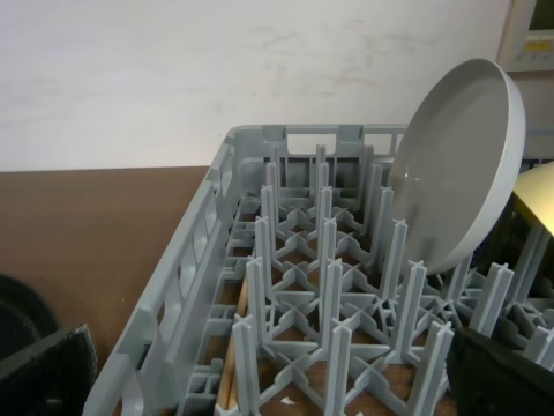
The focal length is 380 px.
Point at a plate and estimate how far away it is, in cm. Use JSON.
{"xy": [461, 150], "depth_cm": 32.3}
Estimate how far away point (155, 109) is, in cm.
58.7
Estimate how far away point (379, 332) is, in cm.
29.2
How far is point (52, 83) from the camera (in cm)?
56.7
